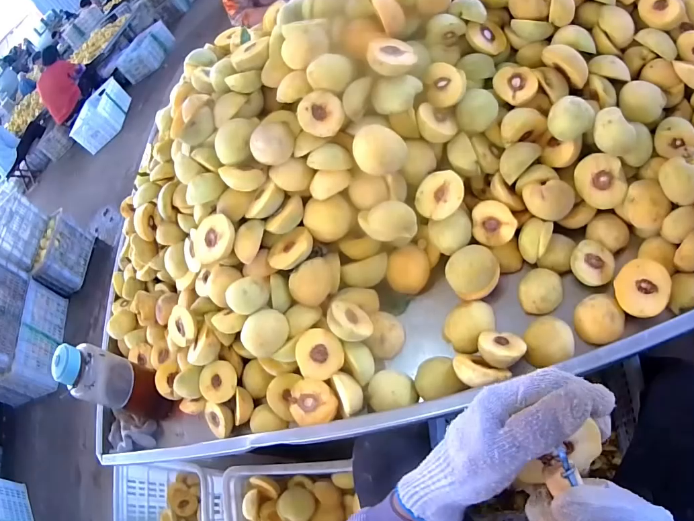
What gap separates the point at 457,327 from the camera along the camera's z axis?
1.719 ft

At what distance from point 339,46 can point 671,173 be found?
50.0cm

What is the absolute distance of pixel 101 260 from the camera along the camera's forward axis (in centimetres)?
190.4

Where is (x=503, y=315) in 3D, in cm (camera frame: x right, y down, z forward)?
(21.4, 7.6, 53.6)

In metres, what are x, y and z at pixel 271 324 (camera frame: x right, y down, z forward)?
(-0.104, 0.086, 0.558)

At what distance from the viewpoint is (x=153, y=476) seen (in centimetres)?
95.6

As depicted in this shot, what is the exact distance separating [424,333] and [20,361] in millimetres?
1837

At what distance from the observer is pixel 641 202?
434mm

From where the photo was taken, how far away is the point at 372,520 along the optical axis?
0.870 feet

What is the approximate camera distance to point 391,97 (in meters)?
0.530

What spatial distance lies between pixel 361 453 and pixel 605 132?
0.504 meters

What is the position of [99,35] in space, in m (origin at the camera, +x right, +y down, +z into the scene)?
(-2.671, -2.336, 3.311)

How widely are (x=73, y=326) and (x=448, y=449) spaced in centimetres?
215.5

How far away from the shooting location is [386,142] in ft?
1.679

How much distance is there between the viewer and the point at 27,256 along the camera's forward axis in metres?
1.700

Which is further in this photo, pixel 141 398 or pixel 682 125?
pixel 141 398

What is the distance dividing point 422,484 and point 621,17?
0.662 meters

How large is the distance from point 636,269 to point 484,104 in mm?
300

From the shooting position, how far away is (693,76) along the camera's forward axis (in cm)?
37.7
